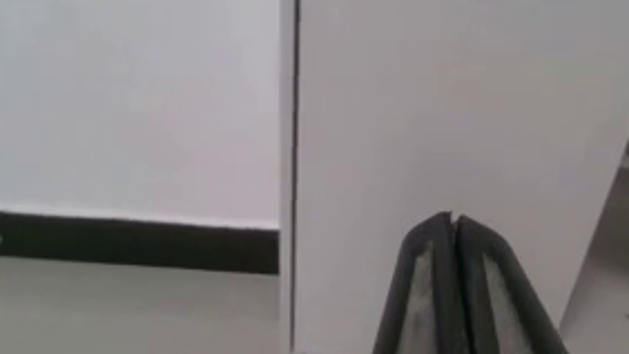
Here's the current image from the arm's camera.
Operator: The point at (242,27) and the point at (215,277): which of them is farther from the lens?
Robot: point at (215,277)
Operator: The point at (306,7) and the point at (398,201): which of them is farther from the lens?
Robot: point at (398,201)
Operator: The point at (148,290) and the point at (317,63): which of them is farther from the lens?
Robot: point at (148,290)
